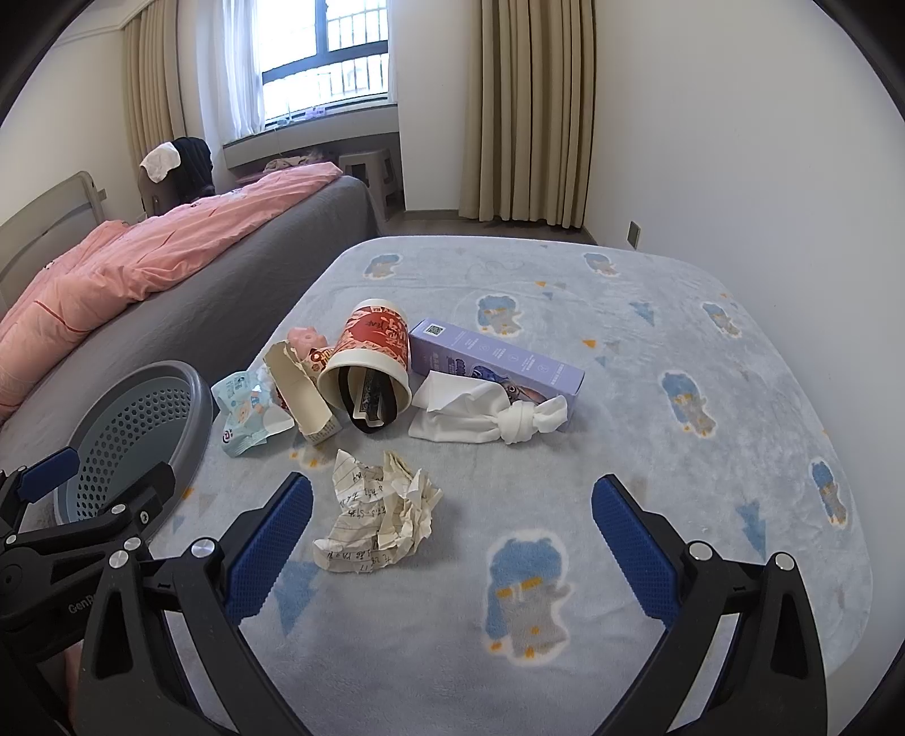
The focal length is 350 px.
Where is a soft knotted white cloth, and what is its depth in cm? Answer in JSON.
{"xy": [463, 410], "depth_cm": 25.9}
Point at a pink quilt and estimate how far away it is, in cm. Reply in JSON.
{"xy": [174, 254], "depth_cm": 46.6}
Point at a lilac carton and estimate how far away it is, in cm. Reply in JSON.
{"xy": [441, 346], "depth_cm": 28.7}
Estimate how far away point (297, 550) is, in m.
0.20
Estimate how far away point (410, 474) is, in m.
0.23
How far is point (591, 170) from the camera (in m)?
1.49
